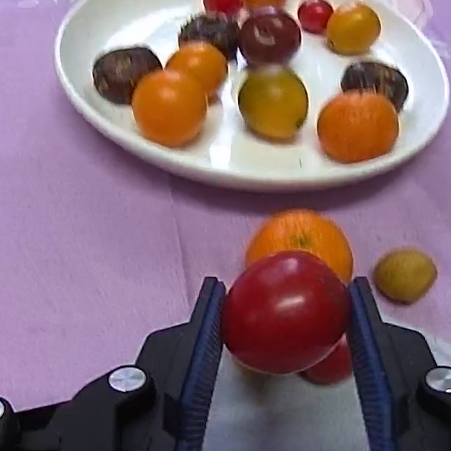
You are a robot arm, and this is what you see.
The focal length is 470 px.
Set the gripper width for the tomato: how wide is it?
Answer:
3.1 centimeters.
Tell me how far into the scene the tomato sits, measured from the camera.
Answer:
10.4 centimeters.
